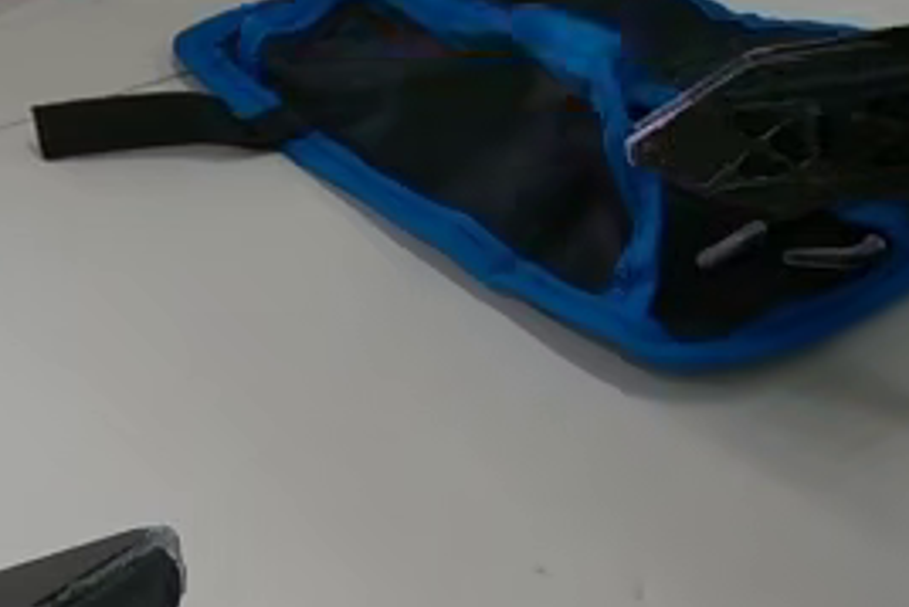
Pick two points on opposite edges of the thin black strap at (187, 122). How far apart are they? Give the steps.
Physical size ≈ 6.1 cm
Edges: (35, 128), (296, 118)
Apparent size = √((296 − 35)² + (128 − 118)²) = 261 px
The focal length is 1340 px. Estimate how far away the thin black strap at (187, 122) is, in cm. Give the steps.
Depth = focal length × physical size ÷ apparent size = 1340 × 6.1 ÷ 261 = 31.3 cm
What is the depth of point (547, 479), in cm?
23.6
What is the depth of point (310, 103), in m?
0.334
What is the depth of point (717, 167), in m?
0.245
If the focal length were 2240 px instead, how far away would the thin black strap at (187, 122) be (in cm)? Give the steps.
Depth = focal length × physical size ÷ apparent size = 2240 × 6.1 ÷ 261 = 52.4 cm
